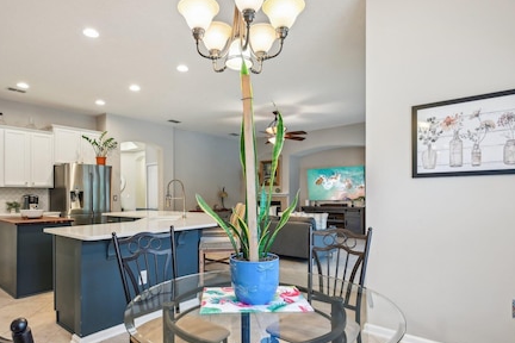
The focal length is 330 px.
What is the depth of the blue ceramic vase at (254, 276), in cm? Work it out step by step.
Edge pixels: (268, 254), (268, 304)
Physical size: about 20.1 cm
Size in pixels = 304 - 254 = 50 px
Distance from the camera = focal length * physical size / size in pixels = 330 * 20.1 / 50 = 132.7 cm
